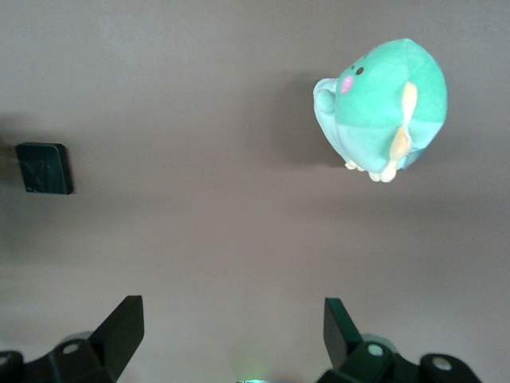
**How broad is the plush toy at (379, 113), in centimeters? Roughly is fine. Just the number.**
15

**Estimate how far from the lens the plush toy at (379, 113) is. (Unit: centimeters) Roughly is fine. Just the number.**
28

